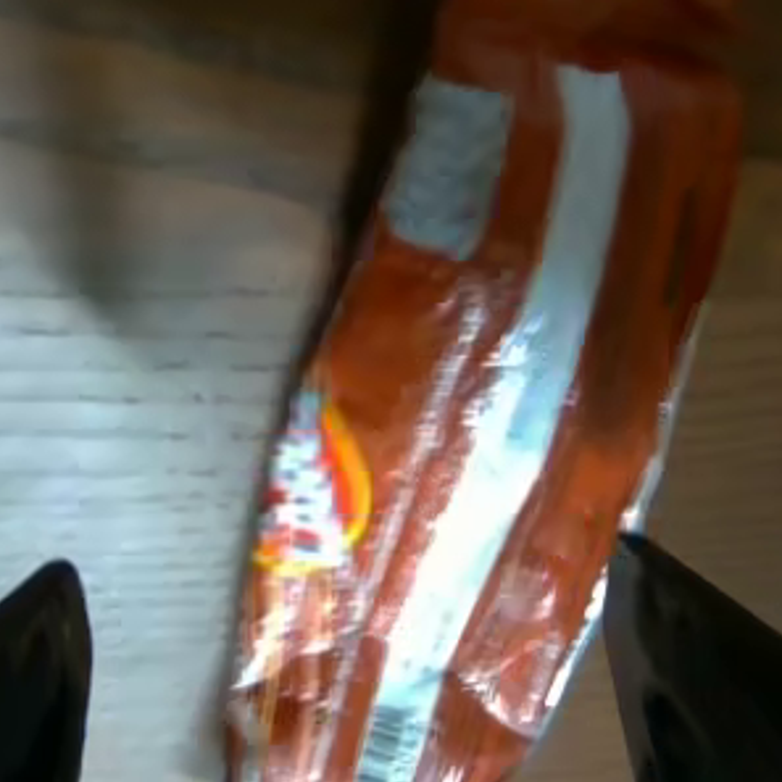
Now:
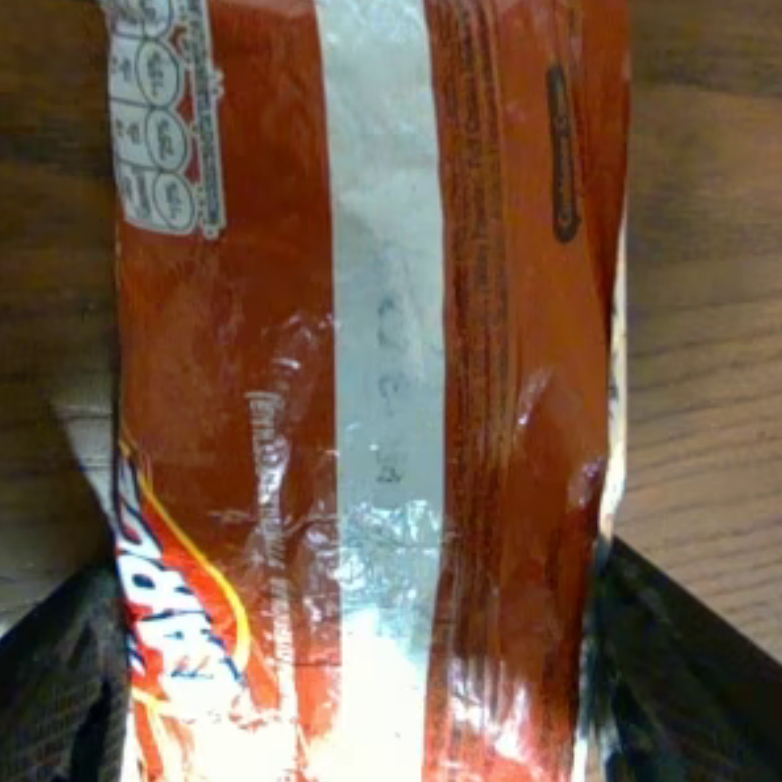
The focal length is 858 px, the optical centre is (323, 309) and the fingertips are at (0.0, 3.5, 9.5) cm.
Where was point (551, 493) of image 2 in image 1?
[605, 461]
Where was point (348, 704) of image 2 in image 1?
[419, 586]
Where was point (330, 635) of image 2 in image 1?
[425, 534]
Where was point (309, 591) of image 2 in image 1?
[424, 500]
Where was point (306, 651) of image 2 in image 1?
[404, 543]
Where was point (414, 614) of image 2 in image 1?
[493, 529]
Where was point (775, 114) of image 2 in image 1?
out of view
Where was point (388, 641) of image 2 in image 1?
[467, 544]
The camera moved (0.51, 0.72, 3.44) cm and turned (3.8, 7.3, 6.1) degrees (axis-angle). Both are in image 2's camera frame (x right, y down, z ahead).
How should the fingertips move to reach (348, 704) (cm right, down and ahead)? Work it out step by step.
Match in image 1: (419, 586)
Lens distortion: small
Corrected for the turn = (419, 586) rotated by (-3.8, -7.3, -6.1) degrees = (343, 641)
Disparity in y = 641 − 704 = -63 px
Pixels from centre = 641 − 309 = 332 px
Depth = (focal length × move down − pixels from centre × move ahead) ÷ disparity = (858 × 0.72 − 332 × 3.44) ÷ (-63) = (617.76 − 1142.08) ÷ (-63) = -524.32 ÷ (-63) = 8.3 cm
Right of the camera = (x − centre x) × depth ÷ focal length = (348 − 323) × 8.3 ÷ 858 = 0.2 cm
Down from the camera = (y − centre y) × depth ÷ focal length = (704 − 309) × 8.3 ÷ 858 = 3.8 cm
From the fingertips = (right, down, depth) − fingertips = (0.2, 3.8, 8.3) − (0.0, 3.5, 9.5) = (0.2, 0.3, -1.2) cm
If I closed now, would that point be between the fingertips? yes
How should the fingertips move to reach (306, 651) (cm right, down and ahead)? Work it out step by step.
Match in image 1: (404, 543)
Lens distortion: small
Corrected for the turn = (404, 543) rotated by (-3.8, -7.3, -6.1) degrees = (323, 599)
Disparity in y = 599 − 651 = -52 px
Pixels from centre = 599 − 309 = 290 px
Depth = (focal length × move down − pixels from centre × move ahead) ÷ disparity = (858 × 0.72 − 290 × 3.44) ÷ (-52) = (617.76 − 997.6) ÷ (-52) = -379.84 ÷ (-52) = 7.3 cm
Right of the camera = (x − centre x) × depth ÷ focal length = (306 − 323) × 7.3 ÷ 858 = -0.1 cm
Down from the camera = (y − centre y) × depth ÷ focal length = (651 − 309) × 7.3 ÷ 858 = 2.9 cm
From the fingertips = (right, down, depth) − fingertips = (-0.1, 2.9, 7.3) − (0.0, 3.5, 9.5) = (-0.1, -0.6, -2.2) cm
If I closed now, would that point be between the fingertips? maybe
